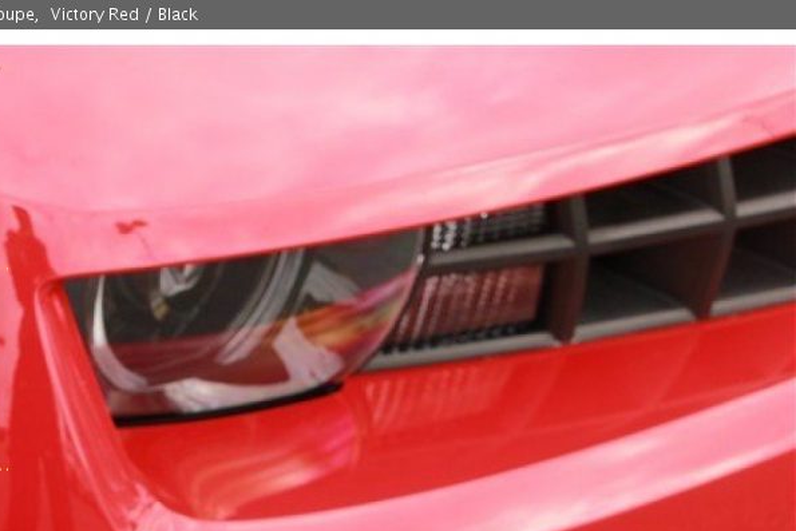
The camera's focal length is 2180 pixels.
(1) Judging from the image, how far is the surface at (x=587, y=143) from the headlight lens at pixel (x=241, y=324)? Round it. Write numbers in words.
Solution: thirty-two centimetres
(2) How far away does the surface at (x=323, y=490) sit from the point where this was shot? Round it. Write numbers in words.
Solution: one hundred seventy-five centimetres
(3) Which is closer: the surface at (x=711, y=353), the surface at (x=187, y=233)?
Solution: the surface at (x=187, y=233)
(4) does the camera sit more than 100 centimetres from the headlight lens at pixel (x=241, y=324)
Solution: yes
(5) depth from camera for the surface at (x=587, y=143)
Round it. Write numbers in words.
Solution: one hundred seventy-six centimetres
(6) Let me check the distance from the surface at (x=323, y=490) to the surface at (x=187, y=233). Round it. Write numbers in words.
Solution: twenty-five centimetres
